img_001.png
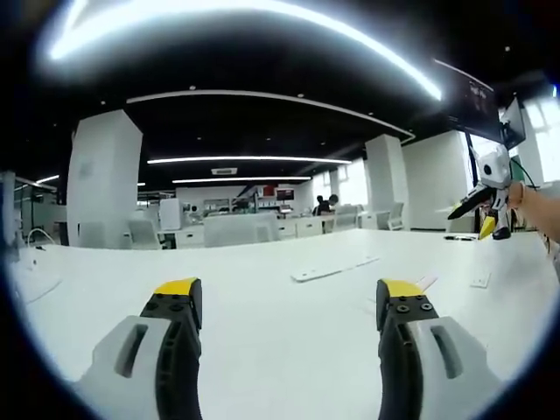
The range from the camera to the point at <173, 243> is 2.19 m.
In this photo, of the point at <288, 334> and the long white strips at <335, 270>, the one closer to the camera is the point at <288, 334>.
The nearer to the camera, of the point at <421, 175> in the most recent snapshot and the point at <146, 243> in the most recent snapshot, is the point at <146, 243> in the most recent snapshot.
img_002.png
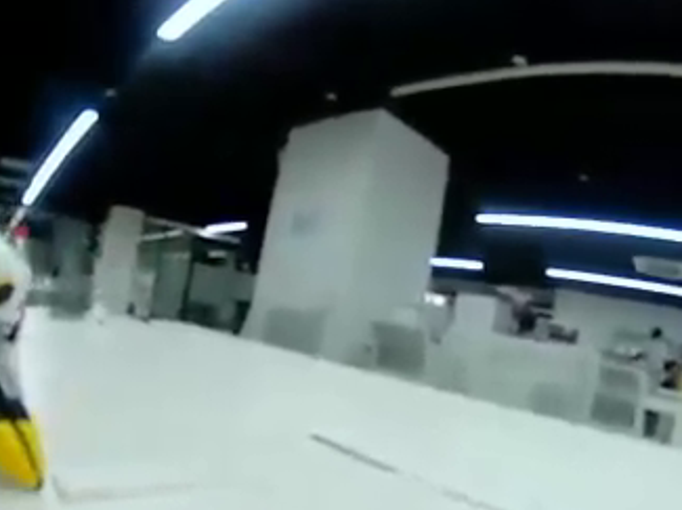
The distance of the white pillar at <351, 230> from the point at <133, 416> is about 2.81 m.
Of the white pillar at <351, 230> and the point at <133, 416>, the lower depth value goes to the point at <133, 416>.
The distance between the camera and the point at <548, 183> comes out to 4.03 m.
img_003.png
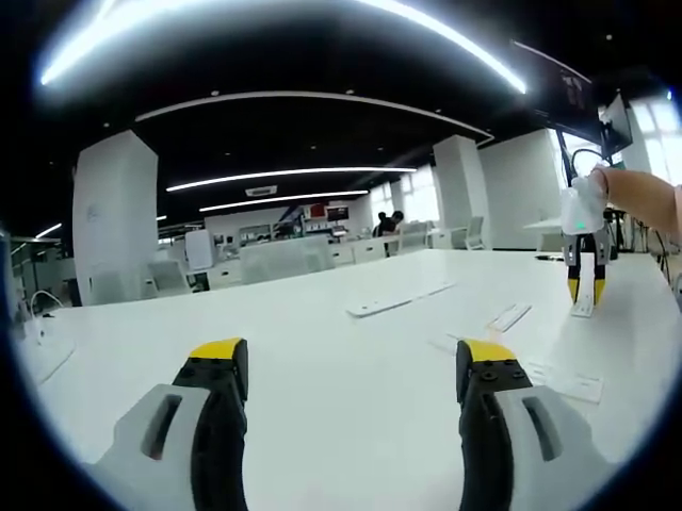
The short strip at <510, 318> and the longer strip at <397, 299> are 0.28 m apart.
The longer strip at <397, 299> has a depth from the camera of 0.53 m.
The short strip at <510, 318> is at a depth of 0.30 m.
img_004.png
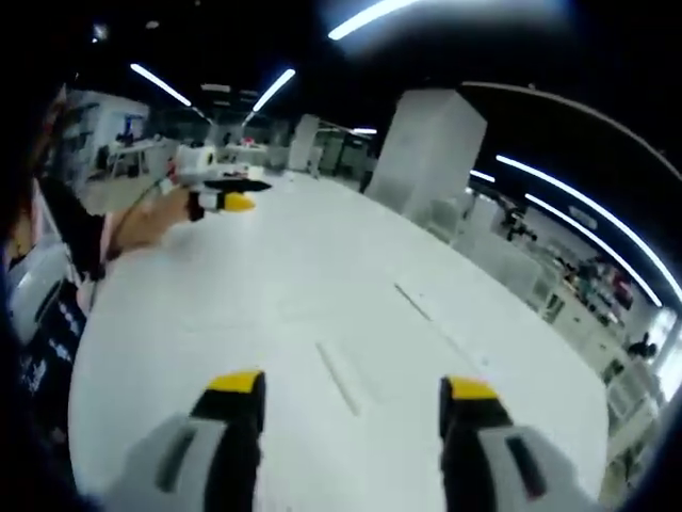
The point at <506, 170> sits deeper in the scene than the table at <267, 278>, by 3.29 m.
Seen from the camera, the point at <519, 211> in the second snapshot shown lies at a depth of 4.36 m.
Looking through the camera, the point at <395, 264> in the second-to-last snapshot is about 1.01 m away.
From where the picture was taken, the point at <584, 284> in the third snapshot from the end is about 4.28 m away.
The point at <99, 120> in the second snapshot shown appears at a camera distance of 3.90 m.
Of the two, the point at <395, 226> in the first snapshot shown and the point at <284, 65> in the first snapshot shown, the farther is the point at <395, 226> in the first snapshot shown.
